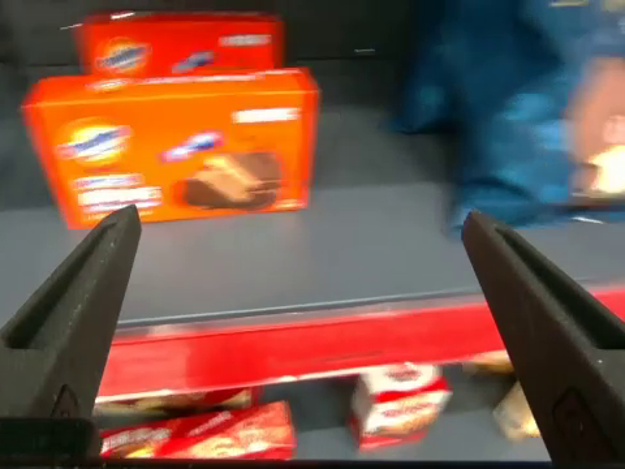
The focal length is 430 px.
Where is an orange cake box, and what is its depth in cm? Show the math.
Location: (188, 147)
Edges: (170, 77), (175, 219)
Size in pixels = √((175 − 170)² + (219 − 77)²) = 142 px
True size ≈ 10.8 cm
Distance = focal length × true size / size in pixels = 430 × 10.8 / 142 = 32.7 cm
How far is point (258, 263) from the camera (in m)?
0.313
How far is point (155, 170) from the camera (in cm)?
30.8
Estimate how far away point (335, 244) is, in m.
0.333
